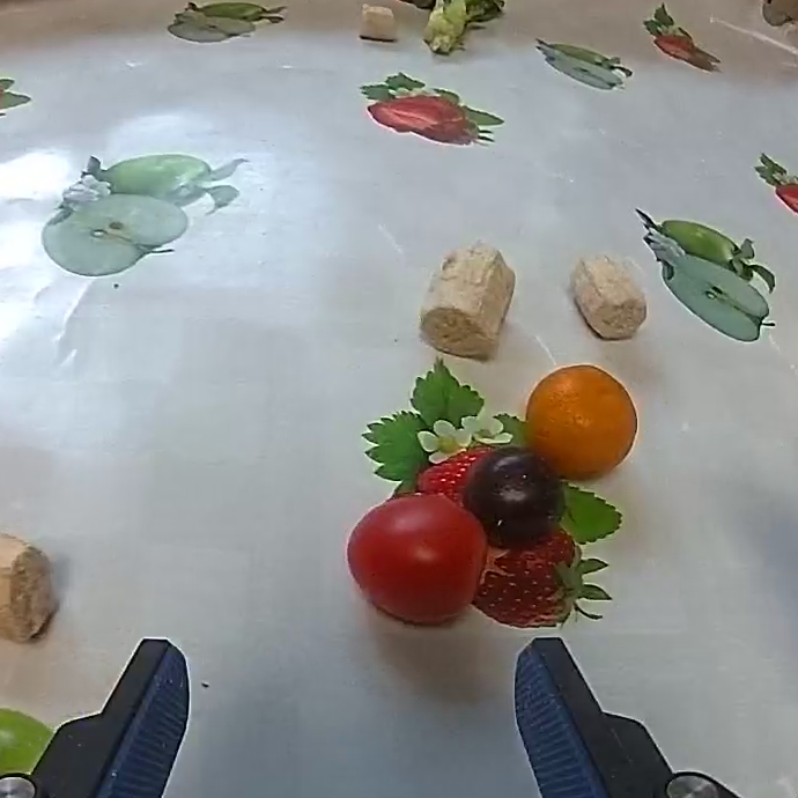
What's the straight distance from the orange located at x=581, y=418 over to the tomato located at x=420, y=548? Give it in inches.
Around 2.7 in.
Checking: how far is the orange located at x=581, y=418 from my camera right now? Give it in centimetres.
Around 20.1 cm.
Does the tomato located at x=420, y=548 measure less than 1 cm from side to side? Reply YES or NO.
NO.
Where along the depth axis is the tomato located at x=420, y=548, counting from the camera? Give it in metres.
Around 0.168 m.
